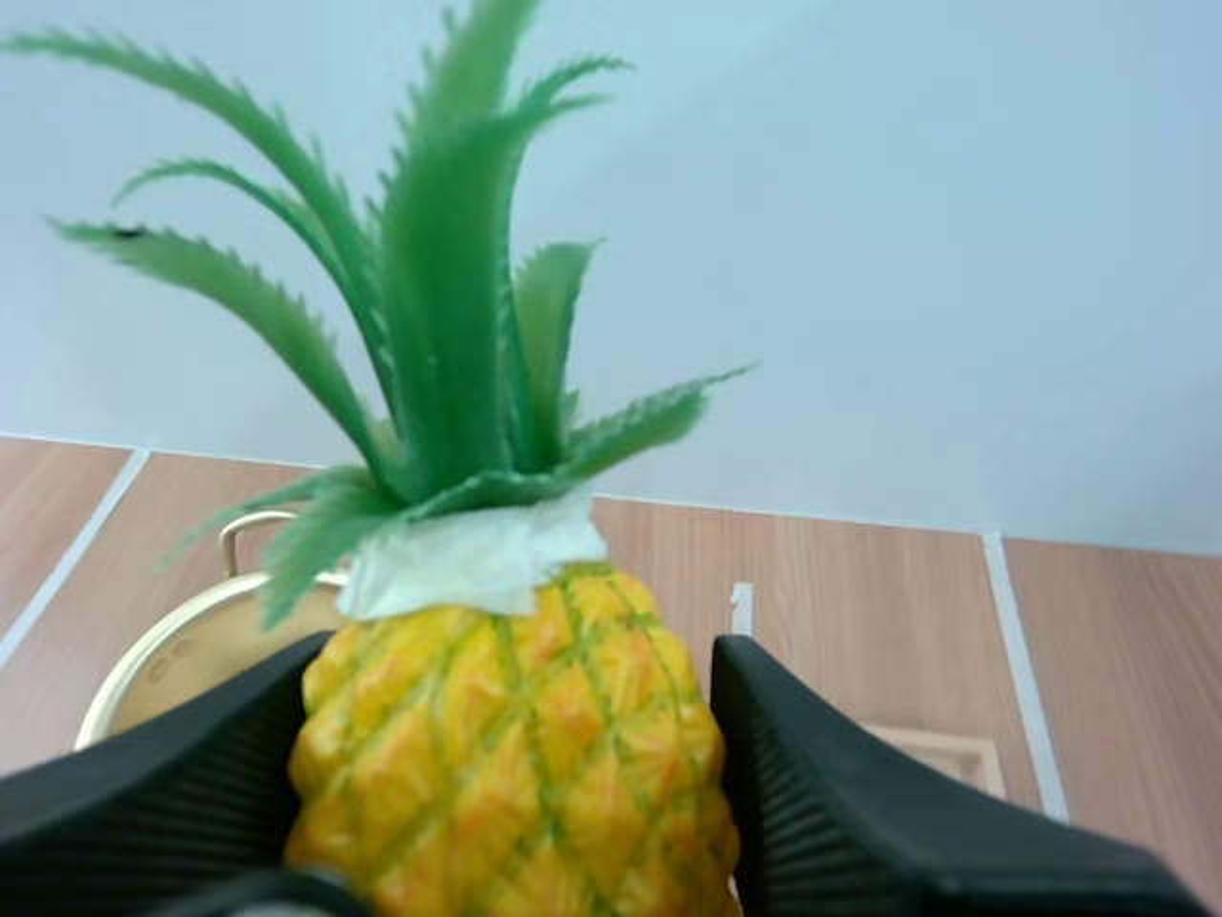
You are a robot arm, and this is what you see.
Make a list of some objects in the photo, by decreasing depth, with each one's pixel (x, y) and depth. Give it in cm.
1. wooden tray: [972, 761]; 38.3 cm
2. gold metal pot: [216, 635]; 38.0 cm

